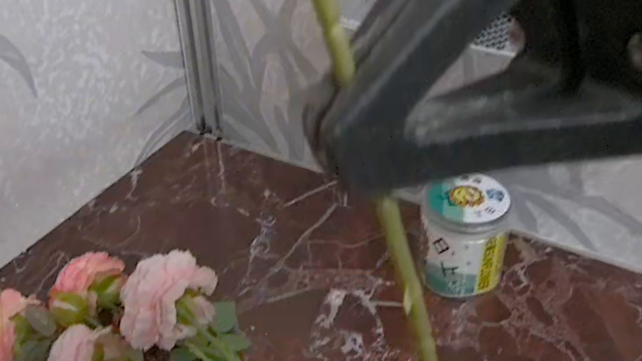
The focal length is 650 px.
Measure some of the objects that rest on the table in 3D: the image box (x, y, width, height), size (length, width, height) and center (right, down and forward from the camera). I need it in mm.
- pink flower: [119, 250, 99, 100]; [74, 42, 114]; [-119, 119, 519] mm

